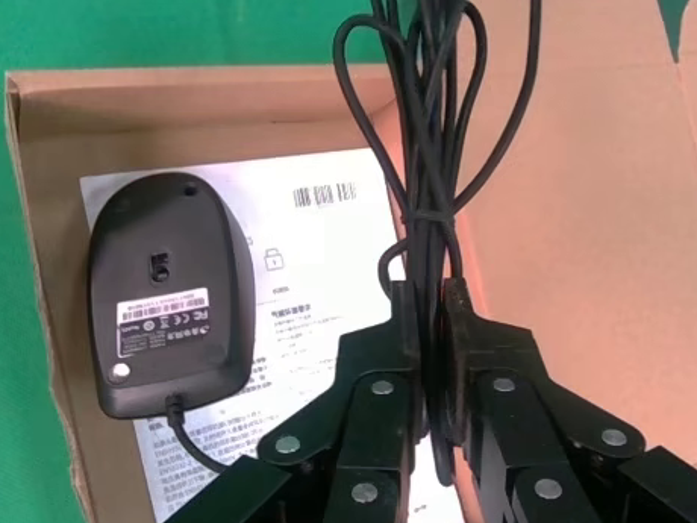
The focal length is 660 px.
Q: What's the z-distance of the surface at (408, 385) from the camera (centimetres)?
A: roughly 11.7 centimetres
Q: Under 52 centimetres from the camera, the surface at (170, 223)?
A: yes
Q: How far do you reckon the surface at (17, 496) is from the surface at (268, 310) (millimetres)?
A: roughly 127 millimetres
